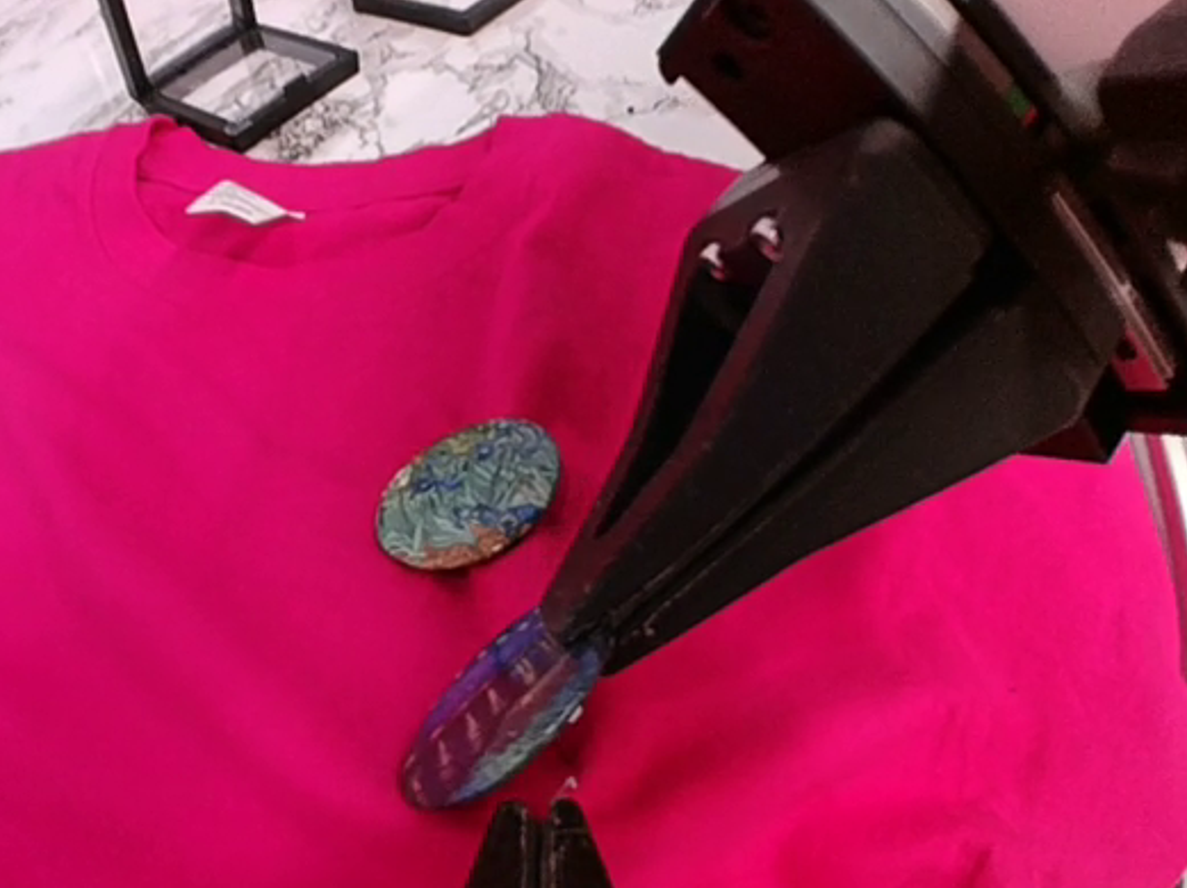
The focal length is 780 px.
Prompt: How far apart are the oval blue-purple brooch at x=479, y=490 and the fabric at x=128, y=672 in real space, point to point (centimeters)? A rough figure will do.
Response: Approx. 10 cm.

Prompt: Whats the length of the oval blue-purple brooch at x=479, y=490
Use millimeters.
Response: Approx. 45 mm.

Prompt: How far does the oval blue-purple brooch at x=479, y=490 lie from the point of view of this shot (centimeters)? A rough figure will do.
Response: Approx. 17 cm.

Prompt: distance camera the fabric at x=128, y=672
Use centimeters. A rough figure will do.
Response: Approx. 16 cm.

